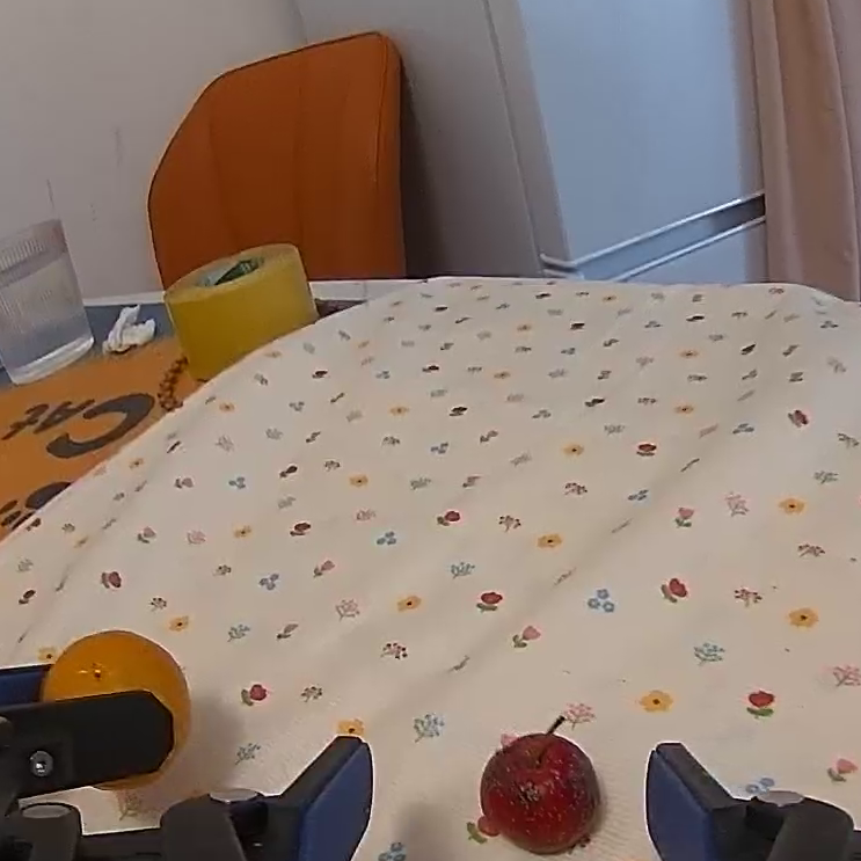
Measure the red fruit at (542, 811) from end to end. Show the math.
Real size ~ 2.7 cm
Edges: (510, 739), (562, 853)
Size in pixels = sqrt((562 - 510)**2 + (853 - 739)**2) = 125 px
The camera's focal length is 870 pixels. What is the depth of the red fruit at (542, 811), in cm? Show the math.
Distance from the camera = focal length * real size / size in pixels = 870 * 2.7 / 125 = 18.8 cm
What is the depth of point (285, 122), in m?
1.000
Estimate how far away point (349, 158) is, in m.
0.920
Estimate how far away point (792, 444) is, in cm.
27.5
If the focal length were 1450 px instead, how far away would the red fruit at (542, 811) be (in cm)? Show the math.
Distance from the camera = focal length * real size / size in pixels = 1450 * 2.7 / 125 = 31.3 cm
